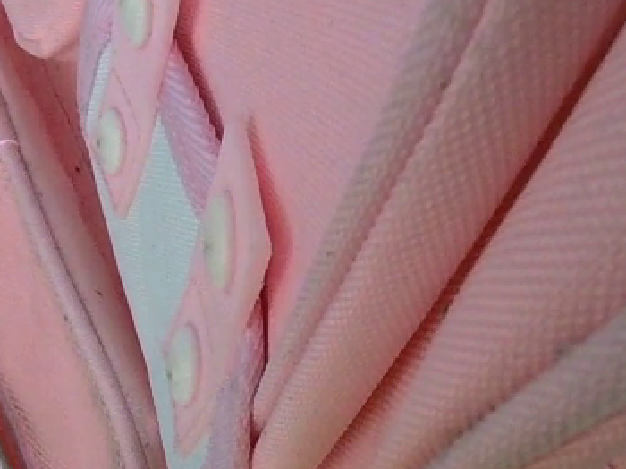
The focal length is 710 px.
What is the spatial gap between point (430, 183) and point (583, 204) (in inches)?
0.63

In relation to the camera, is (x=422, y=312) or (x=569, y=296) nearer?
(x=569, y=296)

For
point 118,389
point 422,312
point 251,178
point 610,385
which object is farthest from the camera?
point 118,389

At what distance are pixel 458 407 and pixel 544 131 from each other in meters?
0.027

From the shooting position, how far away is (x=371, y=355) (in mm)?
80

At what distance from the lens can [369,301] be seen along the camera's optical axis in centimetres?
7.6

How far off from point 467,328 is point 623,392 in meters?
0.017

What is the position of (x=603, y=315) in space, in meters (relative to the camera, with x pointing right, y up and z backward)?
(0.023, -0.006, -0.053)

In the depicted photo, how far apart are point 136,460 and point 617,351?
0.132 meters

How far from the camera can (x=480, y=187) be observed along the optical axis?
67 mm

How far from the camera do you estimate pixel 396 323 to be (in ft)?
0.251

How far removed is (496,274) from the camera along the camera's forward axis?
6.3 centimetres

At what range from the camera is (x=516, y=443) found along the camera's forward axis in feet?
0.190

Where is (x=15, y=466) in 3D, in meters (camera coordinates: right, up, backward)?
(-0.092, -0.072, -0.220)

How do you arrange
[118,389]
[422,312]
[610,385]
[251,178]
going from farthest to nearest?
[118,389]
[251,178]
[422,312]
[610,385]

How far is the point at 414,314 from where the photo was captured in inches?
2.97

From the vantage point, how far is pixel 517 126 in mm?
63

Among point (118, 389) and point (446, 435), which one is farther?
point (118, 389)

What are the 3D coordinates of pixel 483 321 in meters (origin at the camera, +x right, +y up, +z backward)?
(0.016, -0.008, -0.063)

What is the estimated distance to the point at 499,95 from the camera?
62mm

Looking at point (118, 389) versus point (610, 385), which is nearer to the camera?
point (610, 385)

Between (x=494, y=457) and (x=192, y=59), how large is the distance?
0.334 feet
